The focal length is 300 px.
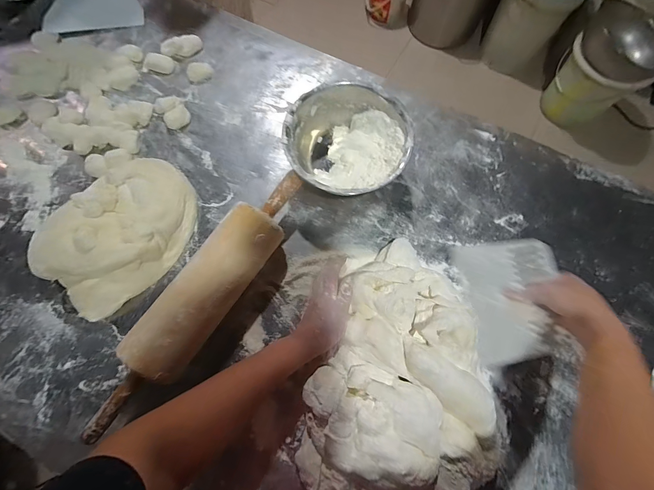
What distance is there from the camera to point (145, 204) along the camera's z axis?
431 mm

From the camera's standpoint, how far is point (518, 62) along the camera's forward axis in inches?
52.17

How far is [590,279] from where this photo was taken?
466mm

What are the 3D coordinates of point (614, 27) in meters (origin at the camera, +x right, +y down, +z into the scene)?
(1.027, -0.776, 1.083)

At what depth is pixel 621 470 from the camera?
237 millimetres

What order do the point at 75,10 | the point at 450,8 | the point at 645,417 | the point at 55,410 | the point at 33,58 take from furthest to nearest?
1. the point at 450,8
2. the point at 75,10
3. the point at 33,58
4. the point at 55,410
5. the point at 645,417

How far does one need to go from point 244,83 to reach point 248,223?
321mm

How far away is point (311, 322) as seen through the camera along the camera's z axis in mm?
379

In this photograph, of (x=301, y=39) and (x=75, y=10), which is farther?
(x=301, y=39)

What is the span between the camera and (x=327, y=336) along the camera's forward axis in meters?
0.372

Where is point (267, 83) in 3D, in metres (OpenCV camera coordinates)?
(-0.109, -0.299, 0.561)

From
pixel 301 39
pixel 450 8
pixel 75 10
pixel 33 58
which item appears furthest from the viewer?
pixel 301 39

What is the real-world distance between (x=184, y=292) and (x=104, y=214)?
0.587 ft

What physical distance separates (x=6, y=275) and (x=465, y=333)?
62.5 centimetres

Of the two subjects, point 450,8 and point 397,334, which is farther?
point 450,8

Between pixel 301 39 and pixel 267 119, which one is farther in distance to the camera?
pixel 301 39

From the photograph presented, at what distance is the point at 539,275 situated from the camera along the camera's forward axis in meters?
0.415

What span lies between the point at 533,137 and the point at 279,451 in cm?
159.3

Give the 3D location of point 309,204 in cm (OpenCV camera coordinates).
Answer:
(-2.8, -6.7, 49.9)

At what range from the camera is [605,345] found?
0.304 meters

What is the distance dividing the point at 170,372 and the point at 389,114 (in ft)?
1.542

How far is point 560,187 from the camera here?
1.666 ft

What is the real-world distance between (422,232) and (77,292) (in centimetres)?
50.0
